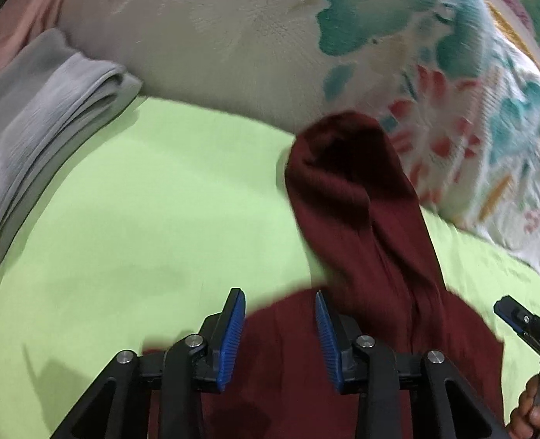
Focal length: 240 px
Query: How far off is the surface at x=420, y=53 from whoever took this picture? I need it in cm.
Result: 18.3 centimeters.
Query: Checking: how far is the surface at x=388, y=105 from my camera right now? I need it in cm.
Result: 24.6 centimeters.
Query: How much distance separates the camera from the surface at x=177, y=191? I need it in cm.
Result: 21.3 centimeters.
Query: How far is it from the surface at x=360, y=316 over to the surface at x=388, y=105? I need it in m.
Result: 0.244 meters.
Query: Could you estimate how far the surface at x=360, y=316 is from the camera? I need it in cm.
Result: 18.1 centimeters.
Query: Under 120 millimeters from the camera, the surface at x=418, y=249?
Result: No.
